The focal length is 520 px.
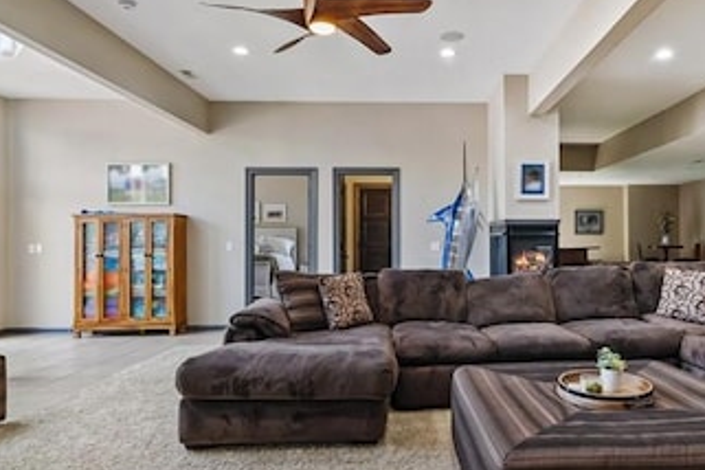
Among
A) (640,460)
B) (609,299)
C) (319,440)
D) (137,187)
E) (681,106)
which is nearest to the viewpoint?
(640,460)

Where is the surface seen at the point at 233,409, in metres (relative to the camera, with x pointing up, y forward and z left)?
(-0.90, 2.84, 0.57)

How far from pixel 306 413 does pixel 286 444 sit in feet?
0.64

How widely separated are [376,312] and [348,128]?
3.23 meters

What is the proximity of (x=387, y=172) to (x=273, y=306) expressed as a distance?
3.23 metres

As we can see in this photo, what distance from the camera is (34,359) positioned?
5.50m

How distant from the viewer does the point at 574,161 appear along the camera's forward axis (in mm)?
9047

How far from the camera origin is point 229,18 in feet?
14.0

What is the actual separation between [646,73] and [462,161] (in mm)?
2348

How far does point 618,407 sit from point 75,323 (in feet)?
20.6

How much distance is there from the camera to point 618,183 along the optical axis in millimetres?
10952

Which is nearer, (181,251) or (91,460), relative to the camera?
(91,460)

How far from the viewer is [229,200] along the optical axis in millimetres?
6838

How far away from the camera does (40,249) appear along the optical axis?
6974 mm

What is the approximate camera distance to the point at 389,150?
6.58 meters

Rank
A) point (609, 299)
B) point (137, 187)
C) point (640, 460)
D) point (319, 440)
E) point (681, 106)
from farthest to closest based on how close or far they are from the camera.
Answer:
point (137, 187) → point (681, 106) → point (609, 299) → point (319, 440) → point (640, 460)

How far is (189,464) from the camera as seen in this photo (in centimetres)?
270

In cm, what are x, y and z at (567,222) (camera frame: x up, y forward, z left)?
(30, 1196, -536)

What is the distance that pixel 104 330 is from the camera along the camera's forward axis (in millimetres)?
6569

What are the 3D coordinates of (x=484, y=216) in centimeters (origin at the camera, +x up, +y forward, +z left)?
(23, 619, -168)

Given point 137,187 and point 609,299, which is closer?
point 609,299

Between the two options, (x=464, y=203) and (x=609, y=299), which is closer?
(x=609, y=299)

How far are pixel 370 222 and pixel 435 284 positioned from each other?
5.08 metres
